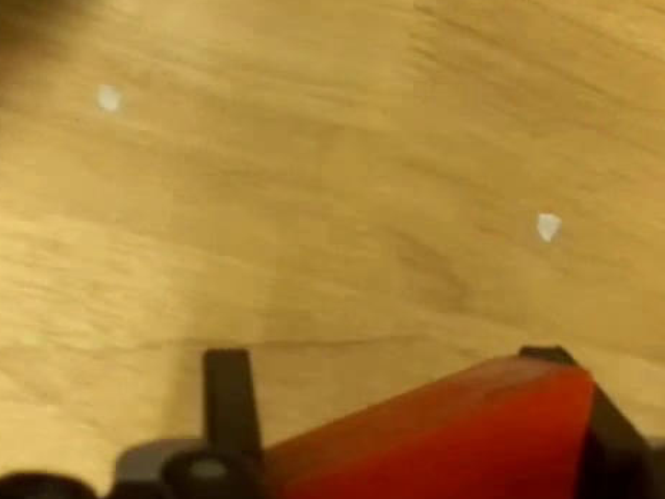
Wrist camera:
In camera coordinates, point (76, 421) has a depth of 9 in.
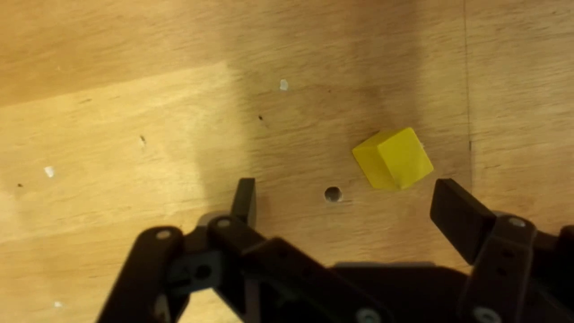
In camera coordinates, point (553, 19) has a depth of 7 in.
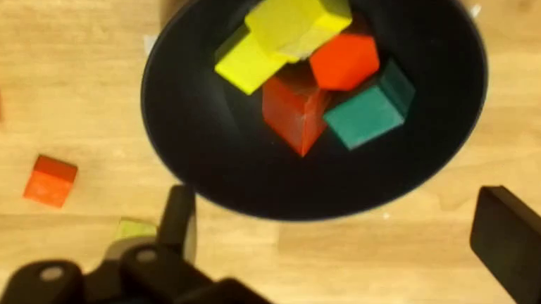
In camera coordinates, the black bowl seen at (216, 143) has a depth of 13 in.
